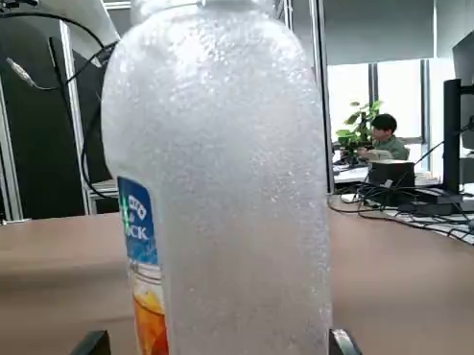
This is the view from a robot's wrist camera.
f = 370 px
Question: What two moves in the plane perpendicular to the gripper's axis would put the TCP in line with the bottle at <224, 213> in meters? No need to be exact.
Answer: Lining the jaws up with the bottle at <224, 213> requires a translation of 0.00 m right and 0.06 m up.

